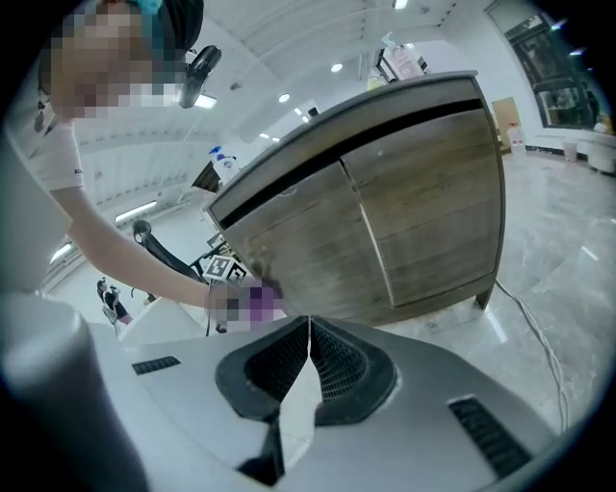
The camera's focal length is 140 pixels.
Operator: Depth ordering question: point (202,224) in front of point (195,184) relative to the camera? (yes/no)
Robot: no
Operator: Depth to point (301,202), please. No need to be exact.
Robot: about 1 ft
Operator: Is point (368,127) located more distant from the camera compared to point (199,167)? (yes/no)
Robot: no
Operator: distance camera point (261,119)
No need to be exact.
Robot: about 9 ft
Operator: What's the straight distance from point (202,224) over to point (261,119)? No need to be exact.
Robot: about 13 ft
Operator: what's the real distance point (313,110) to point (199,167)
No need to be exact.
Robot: about 14 ft
